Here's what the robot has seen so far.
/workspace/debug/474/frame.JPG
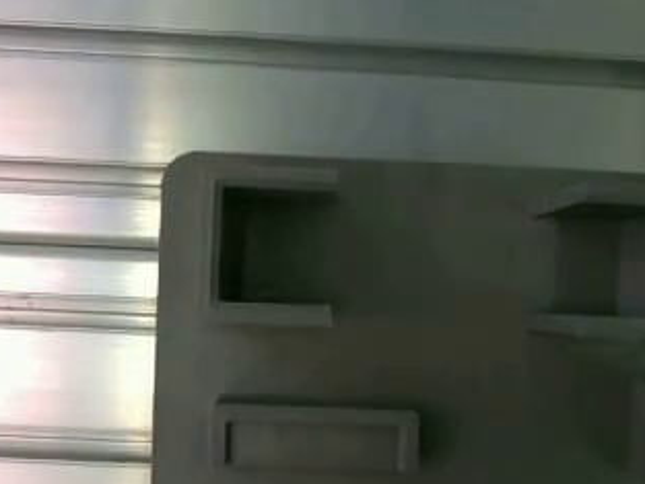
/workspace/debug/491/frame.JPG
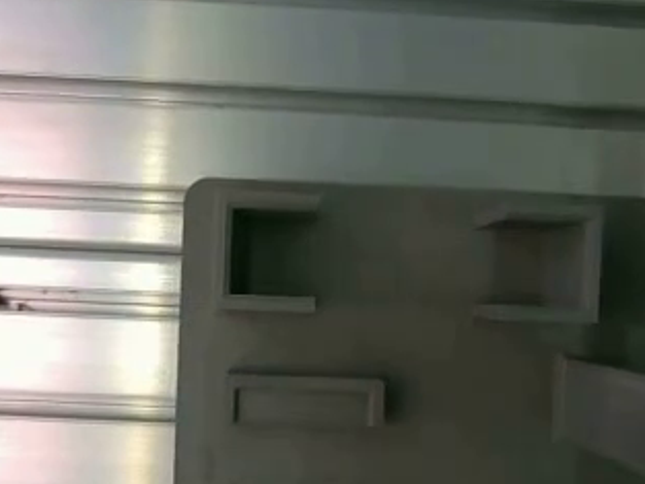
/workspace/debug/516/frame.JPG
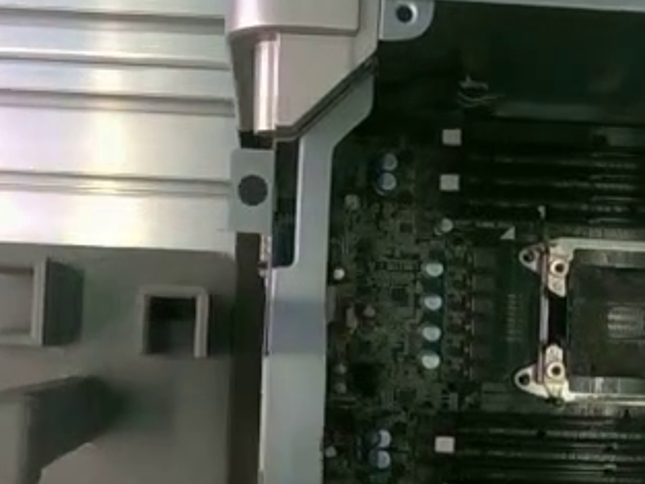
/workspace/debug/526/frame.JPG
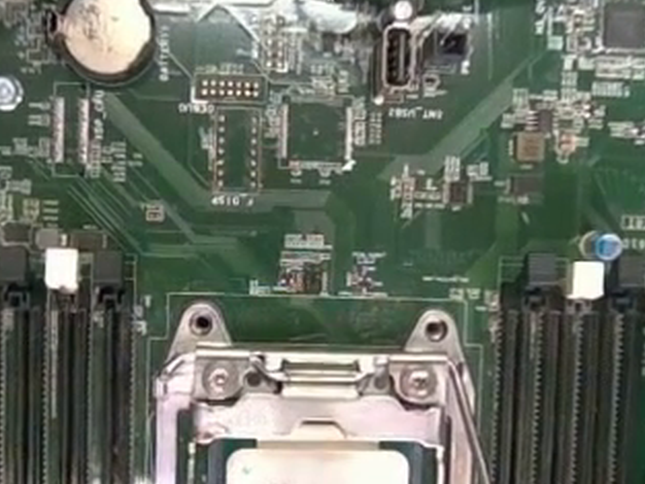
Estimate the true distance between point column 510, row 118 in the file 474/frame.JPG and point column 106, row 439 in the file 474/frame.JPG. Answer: 15.3 centimeters.
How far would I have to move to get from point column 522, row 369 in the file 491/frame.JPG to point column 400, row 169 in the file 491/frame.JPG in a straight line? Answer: 8.8 centimeters.
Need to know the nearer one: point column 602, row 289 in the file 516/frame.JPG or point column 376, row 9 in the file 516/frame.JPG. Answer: Point column 376, row 9 in the file 516/frame.JPG.
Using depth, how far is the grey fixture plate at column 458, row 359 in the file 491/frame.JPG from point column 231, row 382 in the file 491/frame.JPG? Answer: 8.5 centimeters.
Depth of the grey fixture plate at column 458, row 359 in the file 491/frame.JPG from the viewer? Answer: 30.4 centimeters.
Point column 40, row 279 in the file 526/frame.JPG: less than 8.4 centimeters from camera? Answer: Nope.
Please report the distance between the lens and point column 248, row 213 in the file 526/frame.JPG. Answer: 19.5 centimeters.
